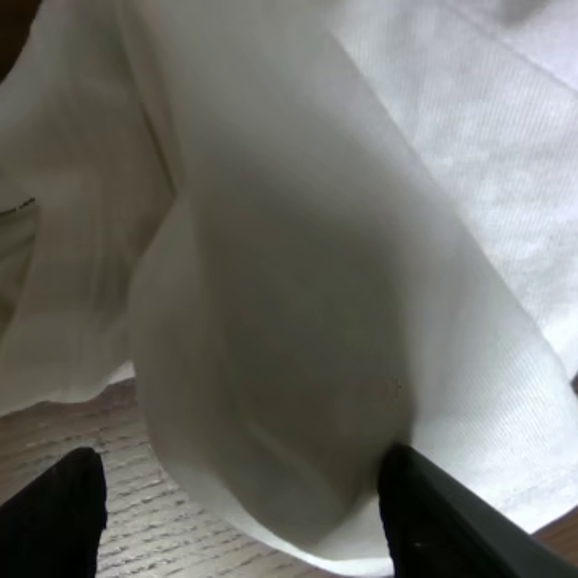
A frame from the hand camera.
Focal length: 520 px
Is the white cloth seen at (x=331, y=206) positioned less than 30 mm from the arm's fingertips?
No

